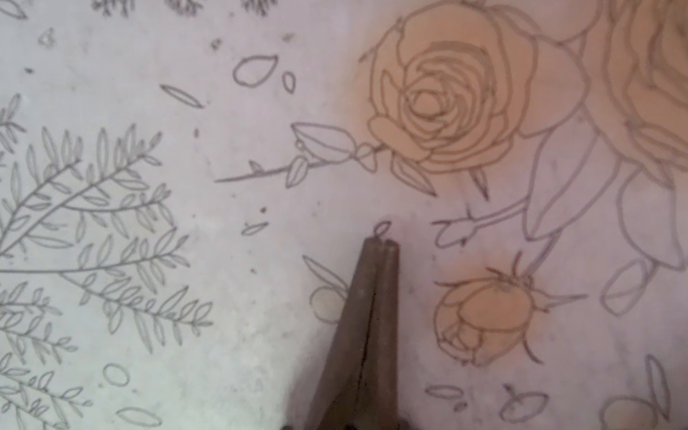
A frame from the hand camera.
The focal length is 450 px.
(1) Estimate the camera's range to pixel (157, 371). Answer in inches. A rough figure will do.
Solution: 4 in
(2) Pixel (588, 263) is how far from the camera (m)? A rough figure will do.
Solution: 0.09 m
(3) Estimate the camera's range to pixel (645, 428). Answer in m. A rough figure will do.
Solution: 0.10 m
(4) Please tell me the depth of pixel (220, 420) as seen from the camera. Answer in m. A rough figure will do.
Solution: 0.11 m
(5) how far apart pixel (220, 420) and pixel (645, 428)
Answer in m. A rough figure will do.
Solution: 0.09 m
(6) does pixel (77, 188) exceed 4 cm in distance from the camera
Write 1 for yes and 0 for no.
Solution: 1
